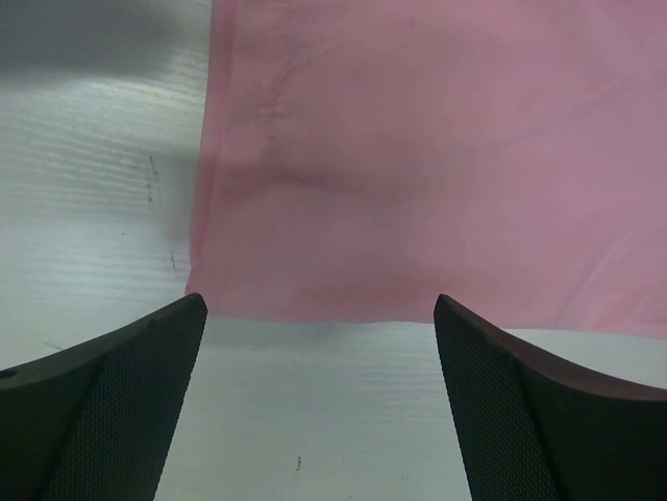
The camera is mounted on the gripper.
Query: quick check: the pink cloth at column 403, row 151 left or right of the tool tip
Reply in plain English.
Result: To grasp the pink cloth, the jaws have to slide right.
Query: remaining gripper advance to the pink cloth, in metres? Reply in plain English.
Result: Projected onto the approach axis, the distance from the fingertips to the pink cloth comes to 0.071 metres.
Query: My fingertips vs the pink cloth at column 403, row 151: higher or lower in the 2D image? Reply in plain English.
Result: The fingertips are lower in the 2D image.
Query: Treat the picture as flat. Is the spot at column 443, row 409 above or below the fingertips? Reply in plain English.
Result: The spot at column 443, row 409 appears below the fingertips in the picture.
